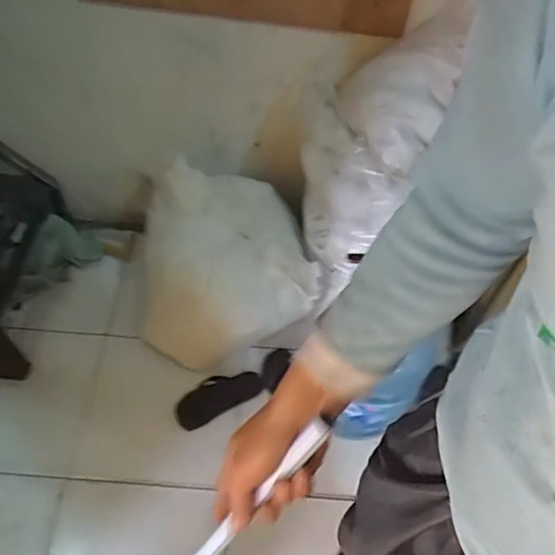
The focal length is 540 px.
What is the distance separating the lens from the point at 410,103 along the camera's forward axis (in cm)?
107.5

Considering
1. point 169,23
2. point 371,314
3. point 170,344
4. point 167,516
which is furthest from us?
point 170,344

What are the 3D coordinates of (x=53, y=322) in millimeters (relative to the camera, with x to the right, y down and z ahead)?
(-601, 120, 1456)

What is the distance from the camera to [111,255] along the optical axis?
5.100ft

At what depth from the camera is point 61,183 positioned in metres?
1.46

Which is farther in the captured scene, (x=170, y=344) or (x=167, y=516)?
(x=170, y=344)

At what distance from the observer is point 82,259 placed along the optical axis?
4.966ft

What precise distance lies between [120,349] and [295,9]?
920mm

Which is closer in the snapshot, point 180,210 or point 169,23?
point 169,23

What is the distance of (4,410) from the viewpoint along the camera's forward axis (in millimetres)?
1308

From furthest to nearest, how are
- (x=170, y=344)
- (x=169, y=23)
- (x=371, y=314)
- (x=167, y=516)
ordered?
(x=170, y=344) > (x=167, y=516) > (x=169, y=23) > (x=371, y=314)

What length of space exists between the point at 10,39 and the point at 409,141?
2.799 feet

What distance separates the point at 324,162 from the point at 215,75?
0.975 feet

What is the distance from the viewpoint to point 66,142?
1.33 metres

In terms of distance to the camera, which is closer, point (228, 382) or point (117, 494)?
point (117, 494)

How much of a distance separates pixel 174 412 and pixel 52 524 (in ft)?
1.17

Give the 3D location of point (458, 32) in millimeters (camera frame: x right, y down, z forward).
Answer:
(340, -462, 1020)

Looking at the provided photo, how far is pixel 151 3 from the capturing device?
1039 mm

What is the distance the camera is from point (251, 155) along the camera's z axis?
142.0cm

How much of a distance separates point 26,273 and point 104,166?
347mm

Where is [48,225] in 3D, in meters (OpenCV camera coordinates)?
(-0.613, -0.140, 1.448)

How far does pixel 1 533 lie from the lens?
3.881 feet

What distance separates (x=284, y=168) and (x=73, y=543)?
1.04 m
